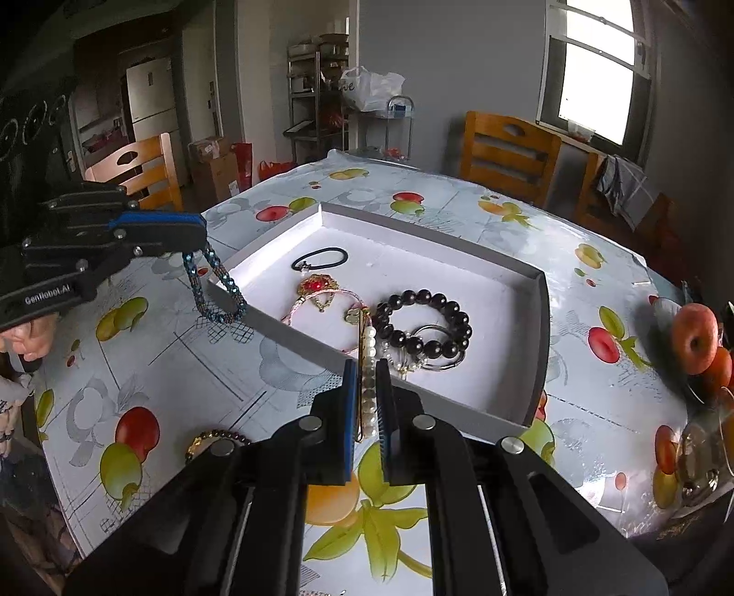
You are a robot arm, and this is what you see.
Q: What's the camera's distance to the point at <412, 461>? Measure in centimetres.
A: Estimated at 7 centimetres.
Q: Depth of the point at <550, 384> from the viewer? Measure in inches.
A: Roughly 8 inches.
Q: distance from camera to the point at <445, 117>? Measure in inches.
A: The depth is 42 inches.
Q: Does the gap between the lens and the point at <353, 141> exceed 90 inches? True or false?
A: False.
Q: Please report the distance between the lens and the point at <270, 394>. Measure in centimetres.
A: I'd estimate 20 centimetres.
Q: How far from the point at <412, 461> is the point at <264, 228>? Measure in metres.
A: Close to 0.39 metres.
